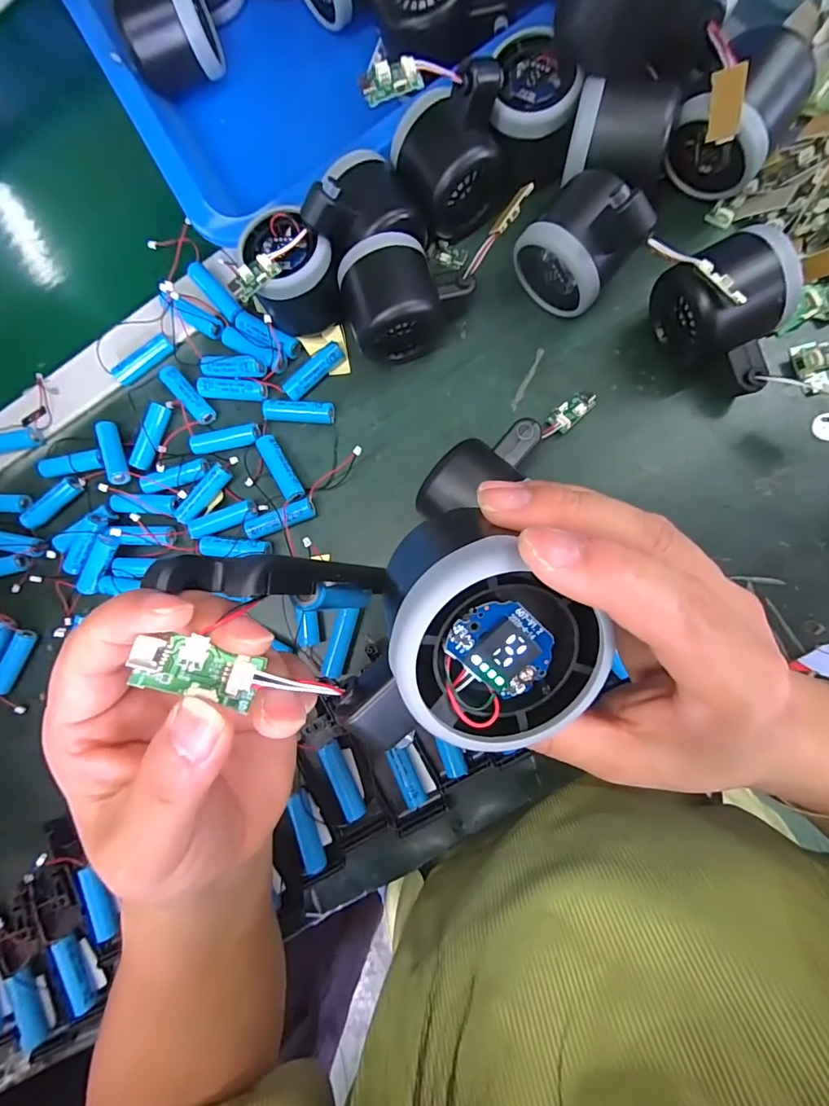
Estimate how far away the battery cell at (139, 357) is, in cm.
34.7
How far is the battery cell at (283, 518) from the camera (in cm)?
32.6
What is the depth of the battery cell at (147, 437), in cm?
34.6
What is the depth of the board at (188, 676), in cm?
12.1
